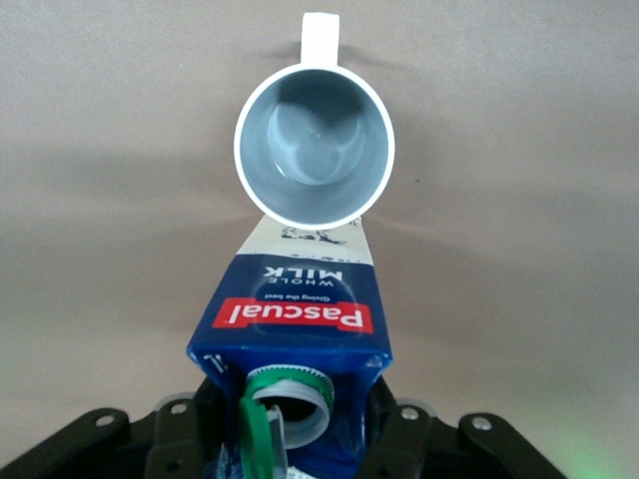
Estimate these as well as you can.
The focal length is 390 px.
the cup, width
Report lengths in cm.
=> 7.7 cm
I want to know how far the cup at pixel [315, 146] is from the milk at pixel [296, 310]. Report lengths in cm.
=> 16.1 cm
